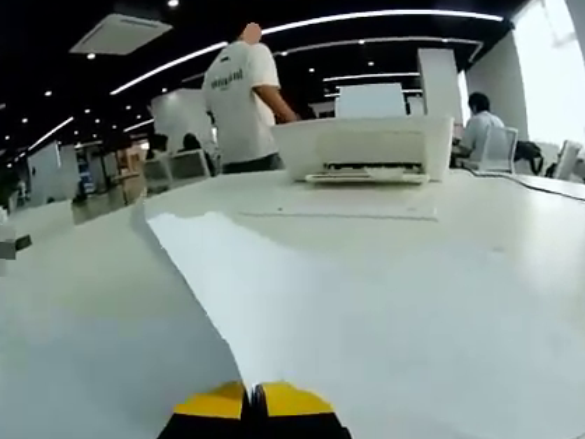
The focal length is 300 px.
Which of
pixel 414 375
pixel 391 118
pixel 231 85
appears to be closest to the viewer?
pixel 414 375

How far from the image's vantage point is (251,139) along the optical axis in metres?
1.411

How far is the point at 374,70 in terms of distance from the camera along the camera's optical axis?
216.60 inches

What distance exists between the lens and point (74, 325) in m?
0.172

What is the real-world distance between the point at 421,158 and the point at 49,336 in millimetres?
717

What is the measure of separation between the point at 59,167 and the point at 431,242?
3.360m

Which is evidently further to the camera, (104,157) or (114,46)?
(104,157)

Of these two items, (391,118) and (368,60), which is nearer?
(391,118)

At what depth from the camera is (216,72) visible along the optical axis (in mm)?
1402

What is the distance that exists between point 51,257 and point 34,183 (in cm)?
334.1

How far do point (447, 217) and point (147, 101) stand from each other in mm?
6117

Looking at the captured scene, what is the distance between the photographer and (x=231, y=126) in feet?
4.697

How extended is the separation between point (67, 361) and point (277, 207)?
1.248 ft

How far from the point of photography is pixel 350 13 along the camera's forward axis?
125.71 inches

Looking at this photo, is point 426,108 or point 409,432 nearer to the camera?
point 409,432

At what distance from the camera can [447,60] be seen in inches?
176.11

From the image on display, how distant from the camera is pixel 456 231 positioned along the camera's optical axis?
301mm

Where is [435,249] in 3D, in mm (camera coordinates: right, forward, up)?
(138, 259, -25)

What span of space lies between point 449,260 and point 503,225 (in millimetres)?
149

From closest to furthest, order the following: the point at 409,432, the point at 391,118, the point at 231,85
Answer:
the point at 409,432
the point at 391,118
the point at 231,85

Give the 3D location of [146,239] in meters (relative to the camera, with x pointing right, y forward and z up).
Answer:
(-0.205, 0.379, -0.026)

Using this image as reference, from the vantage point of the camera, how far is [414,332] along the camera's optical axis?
5.93 inches

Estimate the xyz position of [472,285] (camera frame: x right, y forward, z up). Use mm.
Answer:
(138, 190, -45)
